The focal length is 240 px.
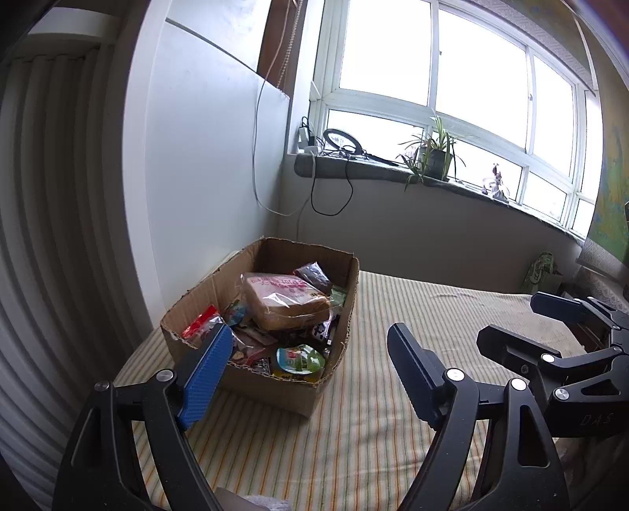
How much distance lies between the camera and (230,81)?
32.2cm

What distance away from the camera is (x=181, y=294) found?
33.7 cm

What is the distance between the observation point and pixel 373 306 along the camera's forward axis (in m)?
0.369

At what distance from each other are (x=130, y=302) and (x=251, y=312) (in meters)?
0.163

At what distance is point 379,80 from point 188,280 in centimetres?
157.2

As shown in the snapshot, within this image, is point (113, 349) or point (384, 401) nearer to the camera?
point (384, 401)

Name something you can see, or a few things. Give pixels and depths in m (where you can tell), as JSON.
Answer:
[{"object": "dark packet", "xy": [313, 275], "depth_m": 0.357}, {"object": "bagged bread loaf", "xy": [285, 301], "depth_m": 0.259}, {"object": "windowsill", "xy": [393, 173], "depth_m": 0.732}, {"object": "open cardboard box", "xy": [334, 315]}, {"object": "red packet", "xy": [198, 324], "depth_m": 0.239}, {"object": "potted plant", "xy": [433, 157], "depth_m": 0.699}]

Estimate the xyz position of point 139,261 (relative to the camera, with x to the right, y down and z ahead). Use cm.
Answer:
(-19.2, 0.0, 22.5)

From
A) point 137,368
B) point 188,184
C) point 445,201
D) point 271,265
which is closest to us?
point 137,368

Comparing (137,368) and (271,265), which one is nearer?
(137,368)

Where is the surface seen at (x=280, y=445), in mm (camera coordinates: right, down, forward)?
(-25, 157, 163)

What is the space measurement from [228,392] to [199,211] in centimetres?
27.8

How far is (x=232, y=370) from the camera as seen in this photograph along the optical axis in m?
0.173

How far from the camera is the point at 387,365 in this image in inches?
10.33

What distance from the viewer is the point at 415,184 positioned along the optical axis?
0.731 meters

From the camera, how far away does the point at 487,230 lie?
739 millimetres

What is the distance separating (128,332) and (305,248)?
1.044 ft

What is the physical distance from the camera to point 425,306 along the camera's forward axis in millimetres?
384
